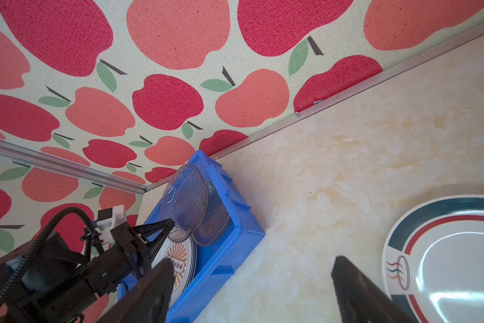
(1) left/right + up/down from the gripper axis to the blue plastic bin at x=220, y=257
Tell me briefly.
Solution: Move 0.049 metres to the left and 0.182 metres down.
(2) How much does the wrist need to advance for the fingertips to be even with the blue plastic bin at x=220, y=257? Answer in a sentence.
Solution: The blue plastic bin lies ahead of the gripper tips, along the gripper axis, by 0.143 metres.
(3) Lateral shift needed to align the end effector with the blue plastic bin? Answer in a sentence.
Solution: To be in line with the blue plastic bin, the fingertips should slide 0.049 metres to the left.
